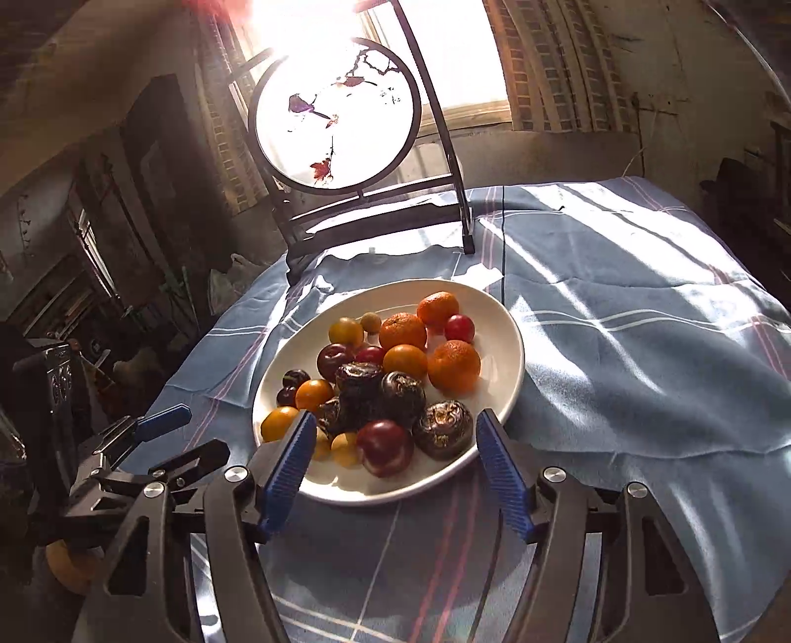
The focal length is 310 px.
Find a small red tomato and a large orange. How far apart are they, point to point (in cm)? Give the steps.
Small red tomato: at (460, 328), depth ≈ 27.7 cm
Large orange: at (279, 422), depth ≈ 23.9 cm
Difference across the image ≈ 17.8 cm
Depth difference = 27.7 - 23.9 = 3.8 cm
Total distance = sqrt(difference across the image^2 + depth difference^2) = sqrt(17.8^2 + 3.8^2) = 18.2 cm
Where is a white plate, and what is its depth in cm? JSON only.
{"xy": [498, 317], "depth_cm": 26.5}
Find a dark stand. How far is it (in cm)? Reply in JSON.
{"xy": [377, 229], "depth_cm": 53.0}
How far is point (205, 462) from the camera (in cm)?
13.8
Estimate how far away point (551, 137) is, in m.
0.774
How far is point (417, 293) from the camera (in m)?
0.344
